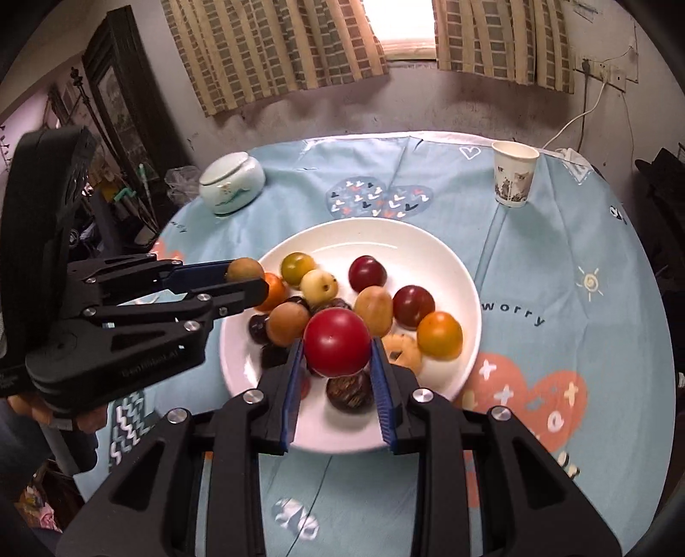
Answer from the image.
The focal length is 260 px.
1. the depth at the red tomato at (337, 342) in inches?
4.3 in
2. What distance is there between the red tomato at (337, 342) and the spot at pixel (188, 160) in inches?
68.6 in
3. Could you check if the spot at pixel (380, 349) is closer to the camera than 10 in? Return a boolean.
true
4. The spot at pixel (426, 188) vs the spot at pixel (263, 414): how much deeper into the scene is the first in inches?
11.7 in
5. I need to know: is the spot at pixel (532, 320) over 4 in from the camera? Return a boolean.
true
6. Quick one: the spot at pixel (188, 160) or the spot at pixel (318, 506), which is farther out from the camera?
the spot at pixel (188, 160)
